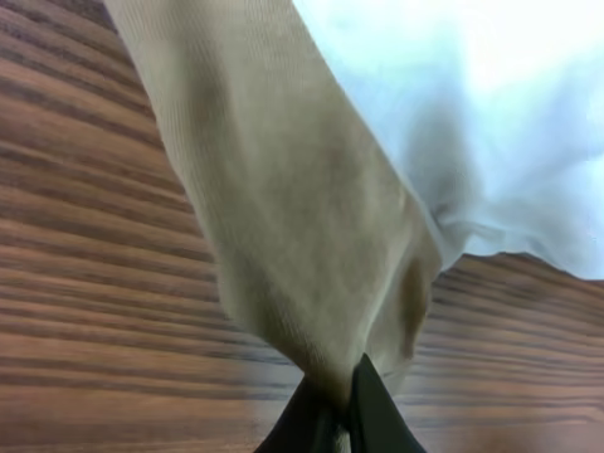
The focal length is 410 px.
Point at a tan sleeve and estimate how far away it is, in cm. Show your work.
Pixel: (307, 208)
Edges: (196, 212), (375, 143)
Span in the image = √((375 - 196)² + (212 - 143)²) = 192 px
Real span ≈ 5.8 cm
Distance = focal length × real span / span in the image = 410 × 5.8 / 192 = 12.4 cm
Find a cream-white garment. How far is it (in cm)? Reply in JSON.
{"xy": [553, 111], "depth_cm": 14.5}
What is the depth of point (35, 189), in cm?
10.2
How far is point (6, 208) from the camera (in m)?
0.102
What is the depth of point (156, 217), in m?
0.117
